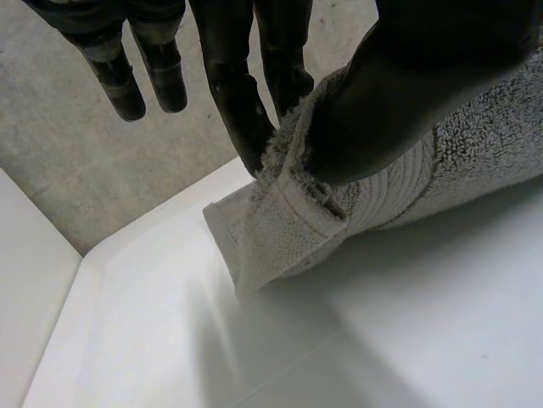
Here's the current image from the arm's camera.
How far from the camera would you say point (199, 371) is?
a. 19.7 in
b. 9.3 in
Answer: b
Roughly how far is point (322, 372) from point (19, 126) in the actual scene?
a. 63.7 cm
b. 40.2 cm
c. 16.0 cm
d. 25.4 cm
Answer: a
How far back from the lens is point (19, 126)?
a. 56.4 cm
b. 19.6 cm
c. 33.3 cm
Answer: a
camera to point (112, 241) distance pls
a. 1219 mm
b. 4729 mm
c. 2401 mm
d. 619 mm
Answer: d
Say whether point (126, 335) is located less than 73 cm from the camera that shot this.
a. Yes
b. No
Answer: a
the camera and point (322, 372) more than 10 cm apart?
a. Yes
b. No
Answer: a
